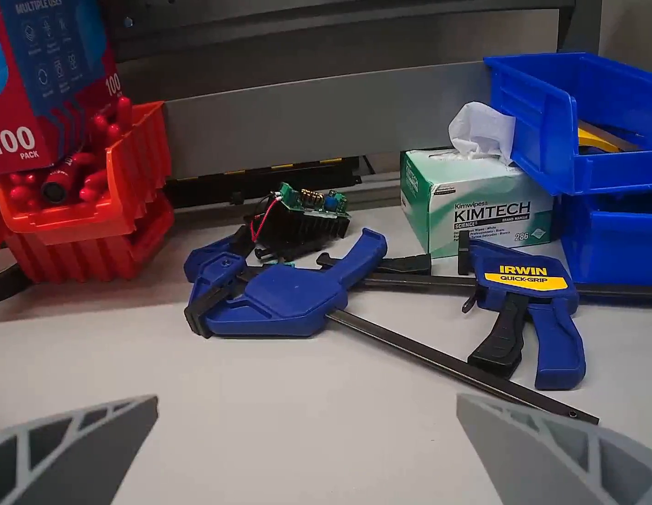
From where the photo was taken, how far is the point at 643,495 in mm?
62

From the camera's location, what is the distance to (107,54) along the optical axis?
1.374 ft

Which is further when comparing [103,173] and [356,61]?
[356,61]

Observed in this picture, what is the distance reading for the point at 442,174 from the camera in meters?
0.404

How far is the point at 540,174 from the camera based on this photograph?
34.5 cm

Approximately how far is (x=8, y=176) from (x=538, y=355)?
409 mm

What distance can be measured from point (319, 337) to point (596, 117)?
0.333 metres

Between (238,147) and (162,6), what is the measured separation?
0.510 feet

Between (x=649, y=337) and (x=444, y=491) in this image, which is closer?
(x=444, y=491)

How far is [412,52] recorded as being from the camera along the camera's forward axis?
48.2cm

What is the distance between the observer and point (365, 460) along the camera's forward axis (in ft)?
0.805

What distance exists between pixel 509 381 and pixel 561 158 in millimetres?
161

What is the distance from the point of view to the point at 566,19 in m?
0.449

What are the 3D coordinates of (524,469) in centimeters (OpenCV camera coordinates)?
(3.8, 4.1, 8.1)

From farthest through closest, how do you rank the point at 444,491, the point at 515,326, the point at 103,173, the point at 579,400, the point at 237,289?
1. the point at 237,289
2. the point at 103,173
3. the point at 515,326
4. the point at 579,400
5. the point at 444,491

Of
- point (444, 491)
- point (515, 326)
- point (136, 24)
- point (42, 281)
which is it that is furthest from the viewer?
point (42, 281)

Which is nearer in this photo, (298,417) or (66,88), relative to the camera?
(298,417)

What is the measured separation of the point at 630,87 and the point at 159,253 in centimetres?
48.7

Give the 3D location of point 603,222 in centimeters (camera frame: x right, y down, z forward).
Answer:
(19.7, -2.3, 30.8)

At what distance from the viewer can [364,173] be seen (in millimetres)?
624

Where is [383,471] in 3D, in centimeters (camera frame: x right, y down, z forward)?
(3.3, 12.1, 23.8)

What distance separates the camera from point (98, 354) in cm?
35.3

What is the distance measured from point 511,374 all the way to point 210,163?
35.6cm
